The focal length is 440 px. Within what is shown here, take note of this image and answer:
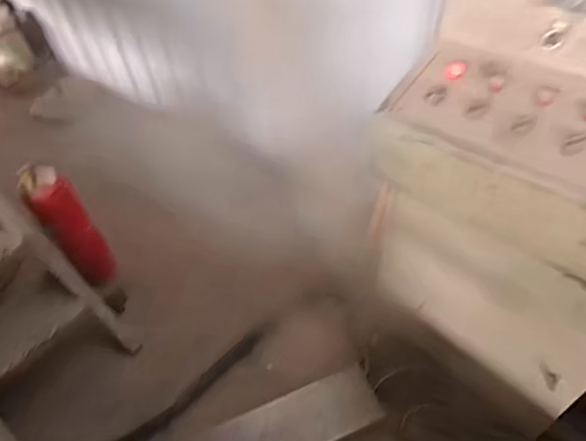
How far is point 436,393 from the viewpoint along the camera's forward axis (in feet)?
4.31

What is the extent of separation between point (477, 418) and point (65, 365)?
1.40 meters

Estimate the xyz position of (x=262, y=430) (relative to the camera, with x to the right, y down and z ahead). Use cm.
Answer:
(-9.3, 65.6, 132.9)

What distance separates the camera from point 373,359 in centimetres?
143.0

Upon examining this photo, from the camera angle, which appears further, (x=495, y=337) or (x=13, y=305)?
(x=13, y=305)

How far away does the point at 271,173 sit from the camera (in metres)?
2.17

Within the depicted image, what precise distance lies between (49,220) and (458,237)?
138.6 cm

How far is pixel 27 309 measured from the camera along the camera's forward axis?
1534 millimetres

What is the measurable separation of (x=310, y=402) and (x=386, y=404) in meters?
0.24

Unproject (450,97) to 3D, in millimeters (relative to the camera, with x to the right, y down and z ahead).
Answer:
(294, -227, 822)

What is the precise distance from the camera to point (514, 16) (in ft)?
2.69

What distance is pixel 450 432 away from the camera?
1268 mm

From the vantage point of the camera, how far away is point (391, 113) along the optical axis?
0.84 meters

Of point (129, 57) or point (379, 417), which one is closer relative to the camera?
point (379, 417)

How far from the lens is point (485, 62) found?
844 mm

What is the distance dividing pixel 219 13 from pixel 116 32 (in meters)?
0.74

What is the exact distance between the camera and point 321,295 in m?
1.57

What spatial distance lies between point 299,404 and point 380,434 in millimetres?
268

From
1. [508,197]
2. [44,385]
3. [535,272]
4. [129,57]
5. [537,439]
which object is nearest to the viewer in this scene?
[508,197]

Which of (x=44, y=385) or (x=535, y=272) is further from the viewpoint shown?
(x=44, y=385)

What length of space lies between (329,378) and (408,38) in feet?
3.59

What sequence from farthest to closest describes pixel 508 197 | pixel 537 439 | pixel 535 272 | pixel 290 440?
pixel 290 440 → pixel 537 439 → pixel 535 272 → pixel 508 197

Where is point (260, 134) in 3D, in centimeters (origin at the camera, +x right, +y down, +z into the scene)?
(-14.8, -39.7, 209.2)
